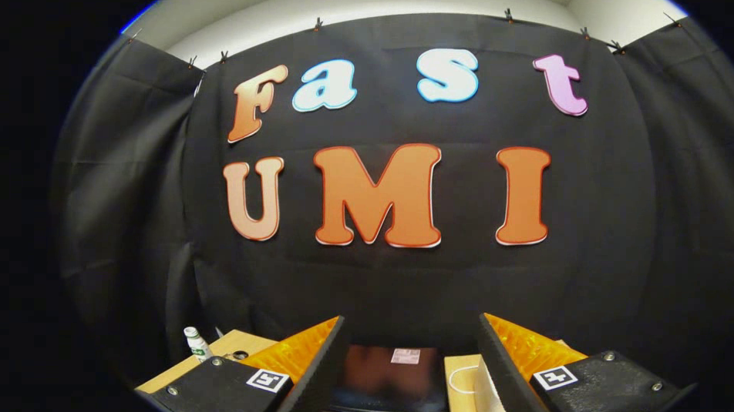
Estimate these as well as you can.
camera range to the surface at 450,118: 599 millimeters
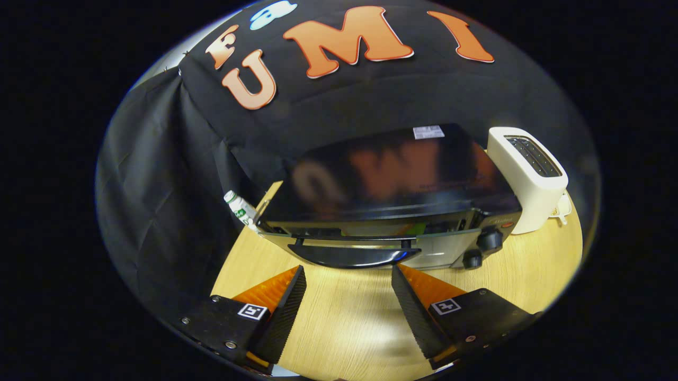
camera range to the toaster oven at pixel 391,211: 148 millimeters
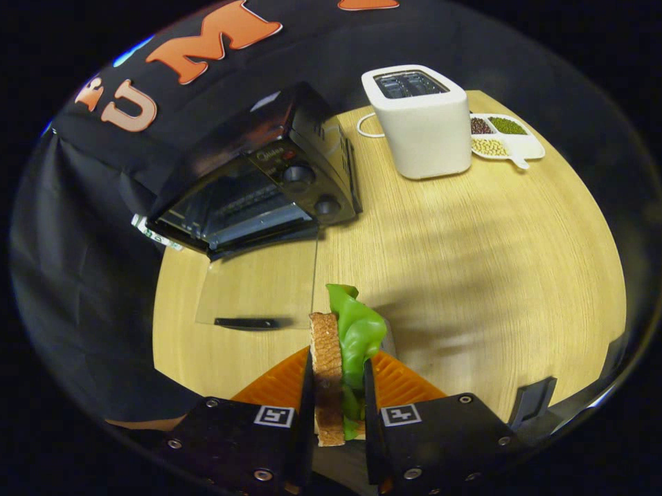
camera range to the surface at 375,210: 325 millimeters
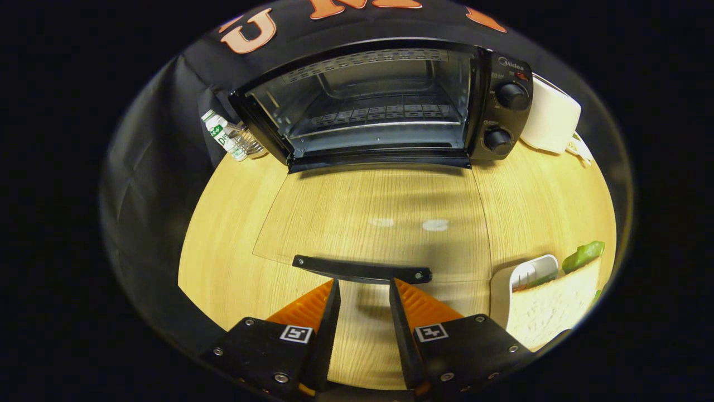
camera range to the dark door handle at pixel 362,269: 143 millimeters
